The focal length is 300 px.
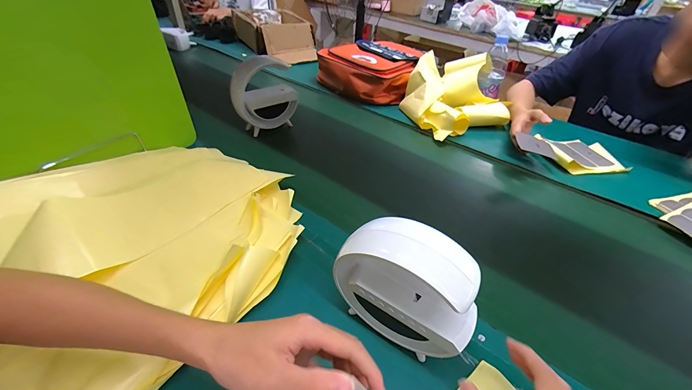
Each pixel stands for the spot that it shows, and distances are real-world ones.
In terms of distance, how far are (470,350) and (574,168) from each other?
1.658 ft

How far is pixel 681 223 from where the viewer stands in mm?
531

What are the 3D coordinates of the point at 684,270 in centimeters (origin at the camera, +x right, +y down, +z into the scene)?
(54.7, 12.2, 47.8)

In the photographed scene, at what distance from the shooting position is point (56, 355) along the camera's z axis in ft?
0.990

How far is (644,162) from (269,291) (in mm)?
905

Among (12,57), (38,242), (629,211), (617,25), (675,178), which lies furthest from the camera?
(617,25)

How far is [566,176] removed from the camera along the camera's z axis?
0.638m

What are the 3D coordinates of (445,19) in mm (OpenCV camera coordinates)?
(640, -1131, 1912)

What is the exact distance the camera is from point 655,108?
2.545ft

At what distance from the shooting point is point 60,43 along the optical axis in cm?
26.8

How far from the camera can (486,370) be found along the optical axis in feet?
1.085

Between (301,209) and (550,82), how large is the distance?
865mm

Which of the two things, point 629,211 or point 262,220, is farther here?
point 629,211

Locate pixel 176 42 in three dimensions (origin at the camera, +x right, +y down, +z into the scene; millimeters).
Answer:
(-601, -539, 1052)

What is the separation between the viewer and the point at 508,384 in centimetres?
31.0

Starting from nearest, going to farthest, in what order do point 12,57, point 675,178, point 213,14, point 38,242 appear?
1. point 12,57
2. point 38,242
3. point 675,178
4. point 213,14

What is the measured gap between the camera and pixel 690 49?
683 millimetres

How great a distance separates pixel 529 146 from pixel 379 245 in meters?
0.502

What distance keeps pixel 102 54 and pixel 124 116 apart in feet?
0.535

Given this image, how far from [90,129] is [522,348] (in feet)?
2.024

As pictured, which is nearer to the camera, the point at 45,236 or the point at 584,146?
the point at 45,236

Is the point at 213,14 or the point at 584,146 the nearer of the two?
the point at 584,146

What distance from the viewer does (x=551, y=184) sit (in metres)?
0.622
